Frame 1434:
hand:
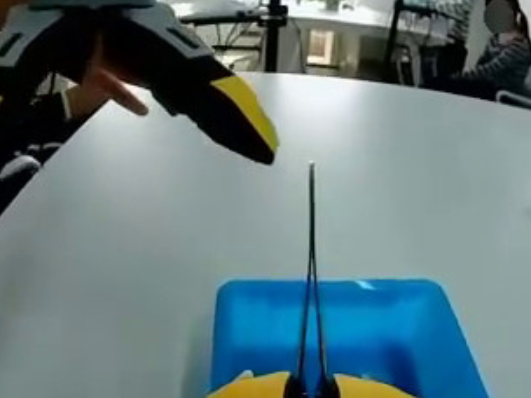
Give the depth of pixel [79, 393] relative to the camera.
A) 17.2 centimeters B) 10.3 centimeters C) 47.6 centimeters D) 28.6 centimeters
A) 17.2 centimeters

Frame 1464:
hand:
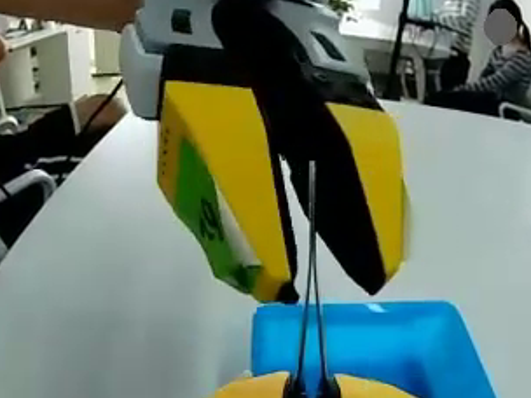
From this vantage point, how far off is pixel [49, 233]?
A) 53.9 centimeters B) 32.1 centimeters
B) 32.1 centimeters

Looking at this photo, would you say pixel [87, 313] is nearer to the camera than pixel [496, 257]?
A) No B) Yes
B) Yes

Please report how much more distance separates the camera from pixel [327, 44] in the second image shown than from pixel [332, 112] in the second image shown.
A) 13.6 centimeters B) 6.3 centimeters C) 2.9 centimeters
C) 2.9 centimeters

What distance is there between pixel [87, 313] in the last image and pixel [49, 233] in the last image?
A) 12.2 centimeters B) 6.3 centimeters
A) 12.2 centimeters

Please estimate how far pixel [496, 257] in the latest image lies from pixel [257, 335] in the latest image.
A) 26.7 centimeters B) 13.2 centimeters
A) 26.7 centimeters

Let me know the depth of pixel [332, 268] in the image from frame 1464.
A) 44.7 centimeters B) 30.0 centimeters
B) 30.0 centimeters

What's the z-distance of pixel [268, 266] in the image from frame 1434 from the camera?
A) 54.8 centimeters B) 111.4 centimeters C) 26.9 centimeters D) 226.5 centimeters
C) 26.9 centimeters

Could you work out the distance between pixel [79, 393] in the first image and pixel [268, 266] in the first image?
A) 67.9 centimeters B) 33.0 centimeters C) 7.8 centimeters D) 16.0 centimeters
D) 16.0 centimeters

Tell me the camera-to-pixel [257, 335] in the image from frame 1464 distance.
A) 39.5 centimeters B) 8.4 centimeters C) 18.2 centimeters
C) 18.2 centimeters

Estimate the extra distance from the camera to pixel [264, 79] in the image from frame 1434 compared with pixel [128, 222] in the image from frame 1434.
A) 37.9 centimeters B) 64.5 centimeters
A) 37.9 centimeters

